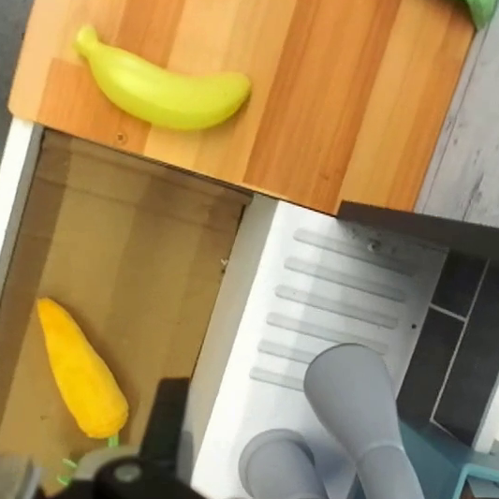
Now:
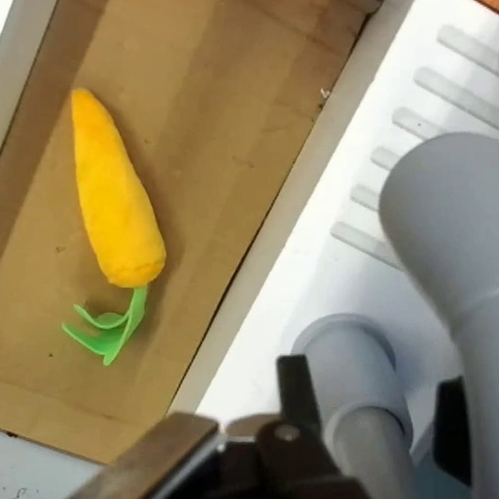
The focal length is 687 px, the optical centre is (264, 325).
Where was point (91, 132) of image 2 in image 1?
[57, 330]
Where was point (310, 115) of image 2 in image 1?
[216, 278]
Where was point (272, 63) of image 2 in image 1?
[182, 249]
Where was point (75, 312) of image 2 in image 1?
[64, 464]
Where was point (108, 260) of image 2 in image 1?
[86, 421]
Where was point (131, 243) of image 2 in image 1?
[102, 406]
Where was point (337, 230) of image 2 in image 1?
[254, 374]
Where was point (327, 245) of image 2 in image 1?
[249, 386]
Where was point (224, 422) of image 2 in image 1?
out of view
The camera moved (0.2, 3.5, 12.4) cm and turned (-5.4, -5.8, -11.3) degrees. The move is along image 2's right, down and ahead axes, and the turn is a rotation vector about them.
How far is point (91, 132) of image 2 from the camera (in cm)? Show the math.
In image 1: (57, 330)
Lens distortion: small
With the camera's turn undone = (57, 330) rotated by (5.4, 5.8, 11.3) degrees = (139, 233)
Shift in y = 233 - 132 = 101 px
Pixels from centre = 233 - 325 = -92 px
Depth = (focal length × move down - pixels from centre × move ahead) / shift = (687 × 3.5 - (-92) × 12.4) / 101 = (2404.5 - (-1140.8)) / 101 = 3545.3 / 101 = 35.1 cm
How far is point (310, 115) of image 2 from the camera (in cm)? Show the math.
In image 1: (216, 278)
Lens distortion: small
With the camera's turn undone = (216, 278) rotated by (5.4, 5.8, 11.3) degrees = (302, 211)
Shift in y = 211 - 115 = 96 px
Pixels from centre = 211 - 325 = -114 px
Depth = (focal length × move down - pixels from centre × move ahead) / shift = (687 × 3.5 - (-114) × 12.4) / 96 = (2404.5 - (-1413.6)) / 96 = 3818.1 / 96 = 39.8 cm
